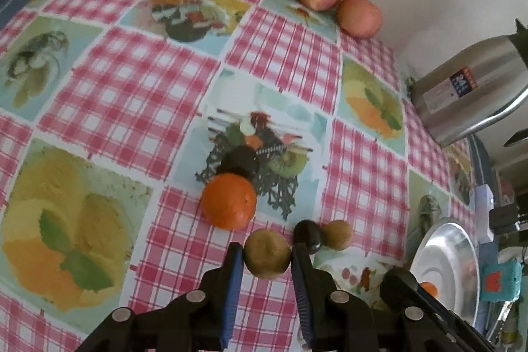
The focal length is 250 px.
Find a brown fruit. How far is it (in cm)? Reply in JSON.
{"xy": [267, 250], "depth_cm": 11.5}
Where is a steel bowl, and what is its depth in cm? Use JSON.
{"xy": [444, 261], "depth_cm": 26.2}
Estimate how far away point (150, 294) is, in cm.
13.7
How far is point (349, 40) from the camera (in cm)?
30.5
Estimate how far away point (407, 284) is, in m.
0.128
